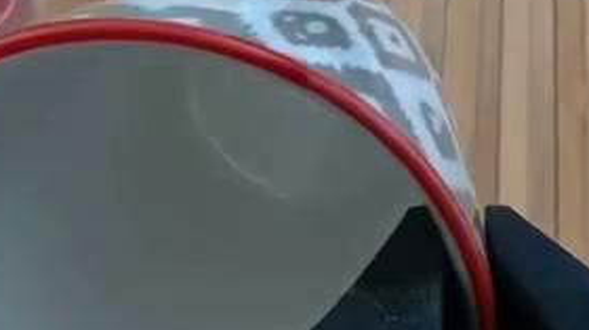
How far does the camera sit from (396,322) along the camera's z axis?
68 mm

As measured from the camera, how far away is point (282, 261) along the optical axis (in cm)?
15.5

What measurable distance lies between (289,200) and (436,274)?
8.1cm

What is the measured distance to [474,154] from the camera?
29.4 centimetres

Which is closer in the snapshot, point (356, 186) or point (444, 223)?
point (444, 223)

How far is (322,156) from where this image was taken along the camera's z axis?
15.3 cm

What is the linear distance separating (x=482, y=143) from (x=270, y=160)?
165 millimetres

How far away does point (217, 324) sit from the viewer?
0.147m

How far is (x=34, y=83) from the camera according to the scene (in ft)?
0.374

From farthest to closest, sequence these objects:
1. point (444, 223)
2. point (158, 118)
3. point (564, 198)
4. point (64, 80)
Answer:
point (564, 198), point (158, 118), point (64, 80), point (444, 223)

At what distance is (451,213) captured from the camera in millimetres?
86

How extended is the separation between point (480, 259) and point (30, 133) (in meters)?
0.078

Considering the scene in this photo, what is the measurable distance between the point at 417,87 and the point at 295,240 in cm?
6.2

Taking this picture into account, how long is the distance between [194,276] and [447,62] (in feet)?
0.631

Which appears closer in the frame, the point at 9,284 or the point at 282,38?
the point at 282,38

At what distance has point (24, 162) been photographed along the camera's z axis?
125 millimetres

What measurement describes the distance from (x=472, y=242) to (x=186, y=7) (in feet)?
0.164

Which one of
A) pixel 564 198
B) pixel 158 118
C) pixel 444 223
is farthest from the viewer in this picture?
pixel 564 198

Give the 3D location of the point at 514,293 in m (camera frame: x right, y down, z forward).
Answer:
(0.026, 0.015, 0.079)

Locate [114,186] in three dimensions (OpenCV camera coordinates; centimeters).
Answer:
(-3.5, 0.4, 14.3)

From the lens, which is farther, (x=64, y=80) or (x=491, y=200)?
(x=491, y=200)

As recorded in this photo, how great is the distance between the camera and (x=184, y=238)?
0.499ft

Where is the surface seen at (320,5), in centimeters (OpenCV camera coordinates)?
(0.4, -2.6, 11.1)
